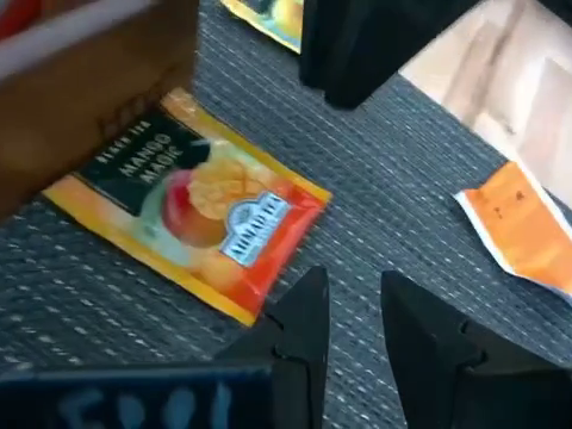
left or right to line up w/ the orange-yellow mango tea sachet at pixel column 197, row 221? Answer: left
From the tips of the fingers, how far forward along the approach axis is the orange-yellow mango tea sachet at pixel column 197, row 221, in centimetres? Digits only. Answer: 3.0
